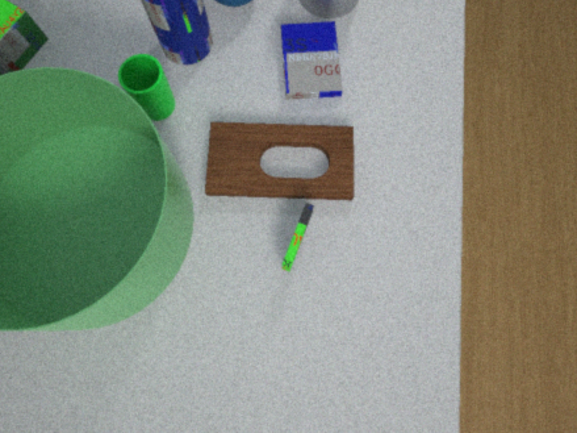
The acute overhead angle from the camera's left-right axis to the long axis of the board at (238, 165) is 2°.
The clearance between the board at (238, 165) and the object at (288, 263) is 1.2 centimetres.
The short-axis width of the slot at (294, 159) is 3.6 centimetres.
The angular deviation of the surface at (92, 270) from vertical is 90°.
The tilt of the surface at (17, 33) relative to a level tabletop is 89°.
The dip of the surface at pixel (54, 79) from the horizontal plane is 90°.
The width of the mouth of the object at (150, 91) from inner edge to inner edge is 3.4 centimetres.
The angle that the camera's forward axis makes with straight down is 13°.
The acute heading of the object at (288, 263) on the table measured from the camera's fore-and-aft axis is 20°.
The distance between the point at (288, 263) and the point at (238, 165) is 10.8 centimetres.
